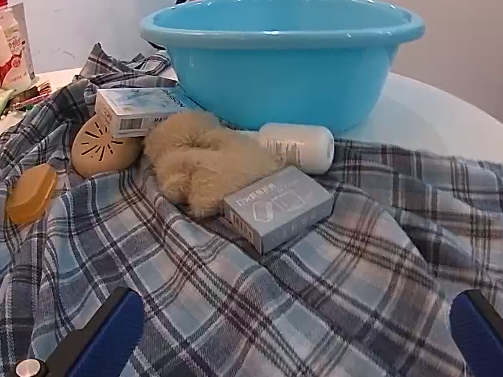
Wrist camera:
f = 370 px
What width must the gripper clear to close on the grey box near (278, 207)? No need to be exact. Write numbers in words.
Seven centimetres.
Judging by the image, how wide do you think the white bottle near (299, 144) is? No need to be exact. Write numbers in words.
Three centimetres.
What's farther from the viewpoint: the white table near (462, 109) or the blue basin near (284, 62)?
The white table.
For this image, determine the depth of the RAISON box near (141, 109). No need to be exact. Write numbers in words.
Twenty-eight centimetres.
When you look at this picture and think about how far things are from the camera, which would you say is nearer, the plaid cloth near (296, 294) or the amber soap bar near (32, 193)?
The plaid cloth.
